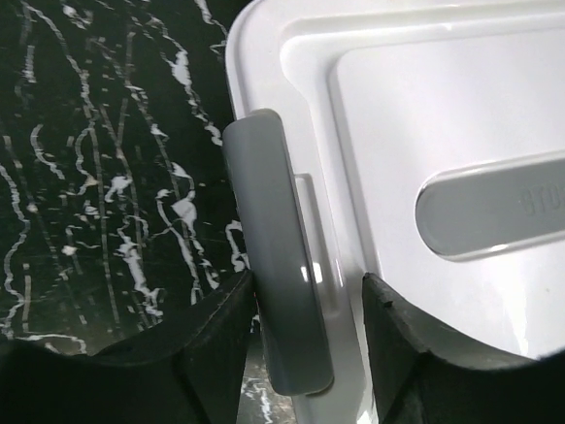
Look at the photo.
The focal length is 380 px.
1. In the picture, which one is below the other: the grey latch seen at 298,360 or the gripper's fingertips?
the grey latch seen at 298,360
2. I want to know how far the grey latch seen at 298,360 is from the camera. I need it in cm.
12.9 cm
